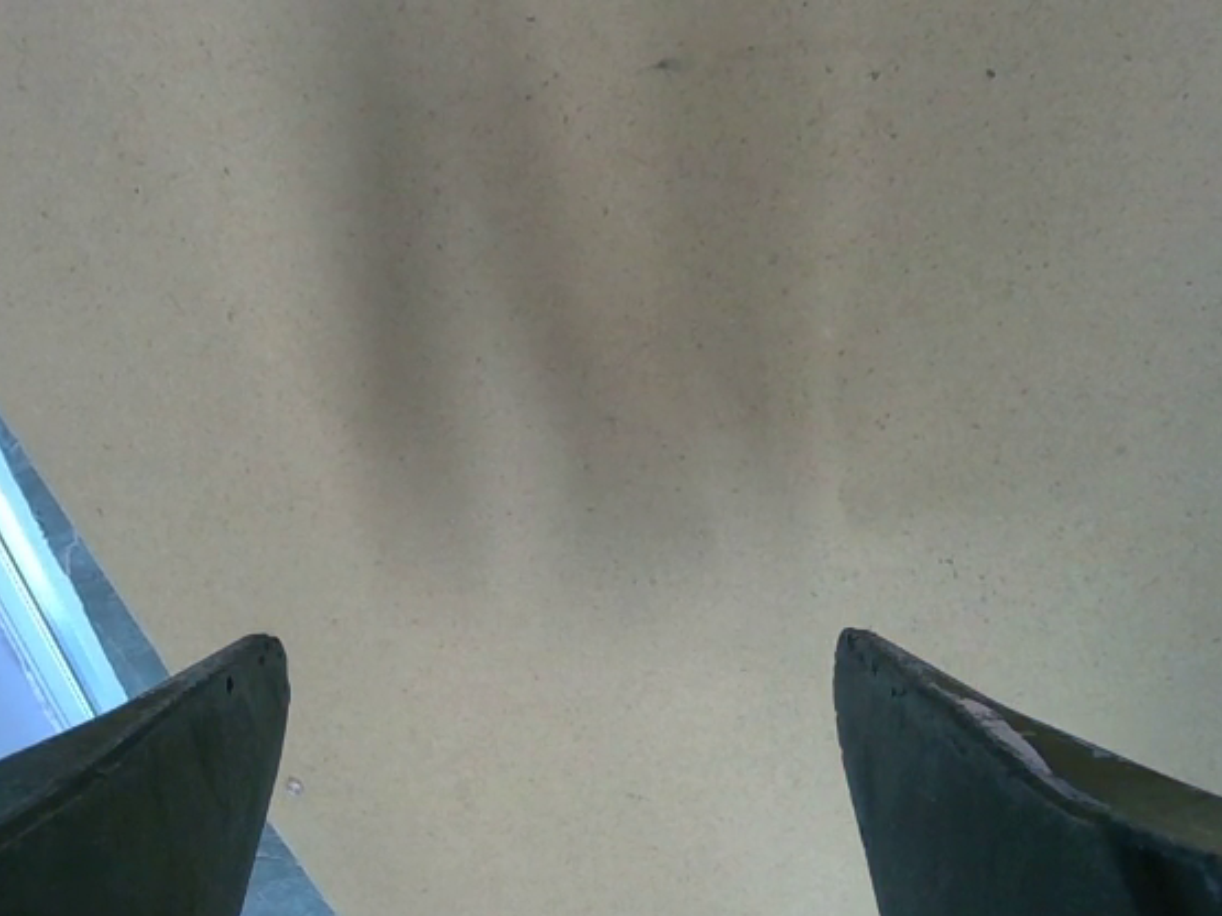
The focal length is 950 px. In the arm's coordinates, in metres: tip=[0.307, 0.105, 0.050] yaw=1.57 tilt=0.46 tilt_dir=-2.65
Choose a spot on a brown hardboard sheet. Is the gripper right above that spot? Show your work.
Brown hardboard sheet: at (677, 441)
Spot straight below the gripper: (604, 533)
Offset right in the picture ~ 0.013 m
Offset up in the picture ~ 0.021 m
Picture right, in the arm's axes = (cos(yaw), sin(yaw)) = (cos(1.57), sin(1.57)) = (0.001, 1.000)
Picture up, in the arm's axes = (-sin(yaw), cos(yaw)) = (-1.000, 0.001)
Move = offset right * picture right + offset up * picture up = 0.013 * (0.001, 1.000) + 0.021 * (-1.000, 0.001) = (-0.021, 0.013) m
Target = tip + move = (0.307, 0.105) + (-0.021, 0.013) = (0.286, 0.118) m
Length of the move = sqrt((-0.021)**2 + 0.013**2) = 0.025 m
Lined up (within 0.02 m)? 0.025 >= 0.02, so no
